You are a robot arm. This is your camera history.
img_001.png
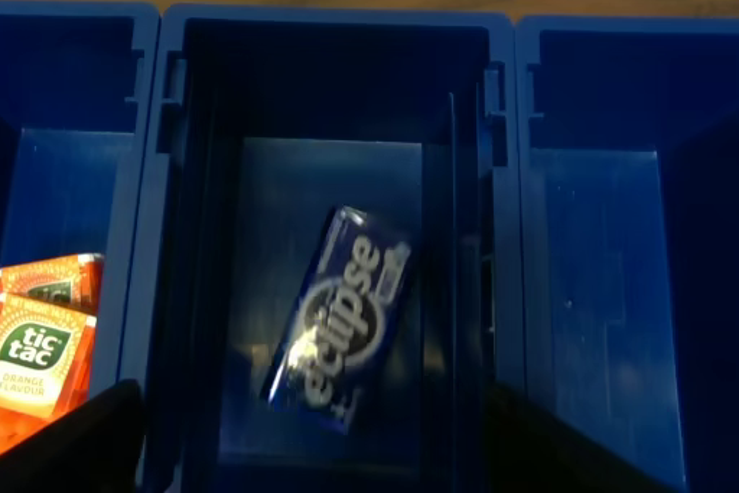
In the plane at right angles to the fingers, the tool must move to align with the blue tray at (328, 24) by 0 centimeters to the right and 6 centimeters up.
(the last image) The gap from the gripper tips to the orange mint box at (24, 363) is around 11 centimeters.
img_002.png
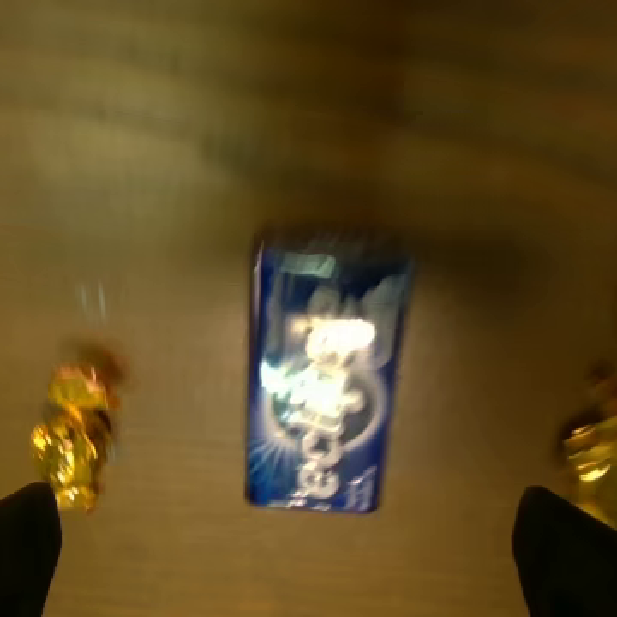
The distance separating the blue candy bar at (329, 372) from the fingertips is 4 centimeters.
